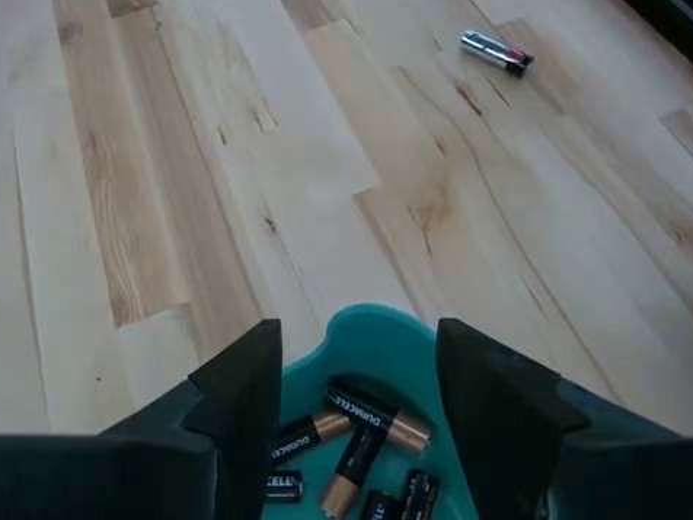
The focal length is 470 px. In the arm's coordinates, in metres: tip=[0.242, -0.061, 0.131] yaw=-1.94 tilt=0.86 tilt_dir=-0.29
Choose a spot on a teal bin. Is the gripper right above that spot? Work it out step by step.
Teal bin: at (370, 329)
Going straight down, the gripper lands at: (357, 426)
Gap right in the picture ≈ 0.005 m
Gap up in the picture ≈ 0.028 m
Picture right, in the arm's axes = (cos(yaw), sin(yaw)) = (cos(-1.94), sin(-1.94)) = (-0.361, -0.933)
Picture up, in the arm's axes = (-sin(yaw), cos(yaw)) = (0.933, -0.361)
Move = gap right * picture right + gap up * picture up = 0.005 * (-0.361, -0.933) + 0.028 * (0.933, -0.361) = (0.024, -0.015) m
New position = tip + move = (0.242, -0.061) + (0.024, -0.015) = (0.266, -0.076) m
Distance to move = sqrt(0.024^2 + (-0.015)^2) = 0.028 m
Lined up (within 0.02 m)? 0.028 >= 0.02, so no
